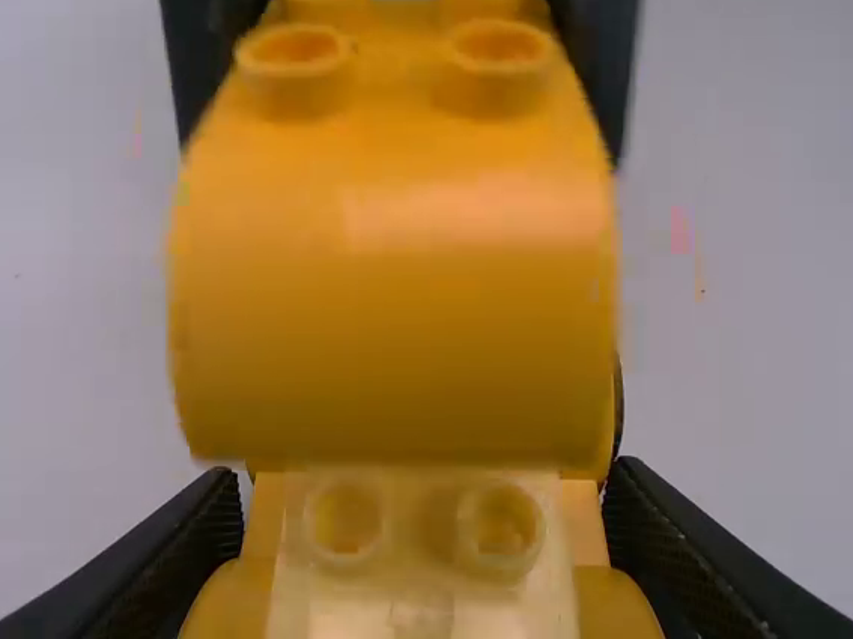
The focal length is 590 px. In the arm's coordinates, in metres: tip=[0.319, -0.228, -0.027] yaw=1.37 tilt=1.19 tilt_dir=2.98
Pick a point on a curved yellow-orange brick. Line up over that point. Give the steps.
Curved yellow-orange brick: pixel (394, 280)
Spot straight below the gripper: (422, 496)
Error right in the picture ~ 0.003 m
Error up in the picture ~ -0.010 m (measured parallel to the ground, though from here the point appears above the landing spot)
Picture right, in the arm's axes = (cos(yaw), sin(yaw)) = (cos(1.37), sin(1.37)) = (0.199, 0.980)
Picture up, in the arm's axes = (-sin(yaw), cos(yaw)) = (-0.980, 0.199)
Move = error right * picture right + error up * picture up = 0.003 * (0.199, 0.980) + (-0.010) * (-0.980, 0.199) = (0.010, 0.001) m
New position = tip + move = (0.319, -0.228) + (0.010, 0.001) = (0.329, -0.227) m
Length of the move = sqrt(0.010**2 + 0.001**2) = 0.010 m
Lined up before the move (within 0.02 m)? 0.010 < 0.02, so yes
